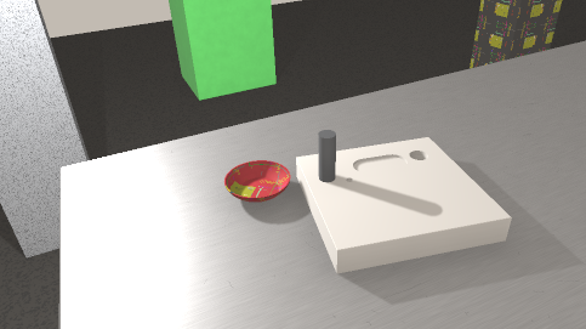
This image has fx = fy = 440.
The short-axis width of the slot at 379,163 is 1.4 inches.
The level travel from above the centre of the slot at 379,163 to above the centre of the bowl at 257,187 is 6.6 inches.
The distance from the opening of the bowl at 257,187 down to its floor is 0.7 inches.
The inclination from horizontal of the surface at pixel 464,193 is 0 deg.
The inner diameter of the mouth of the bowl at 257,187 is 3.4 inches.
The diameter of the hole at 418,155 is 1.0 inches.
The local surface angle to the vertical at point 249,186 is 88 deg.
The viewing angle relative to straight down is 57 deg.
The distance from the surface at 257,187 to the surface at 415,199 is 8.3 inches.
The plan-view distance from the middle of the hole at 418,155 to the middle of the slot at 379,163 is 2.3 inches.
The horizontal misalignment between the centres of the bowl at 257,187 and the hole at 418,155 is 8.8 inches.
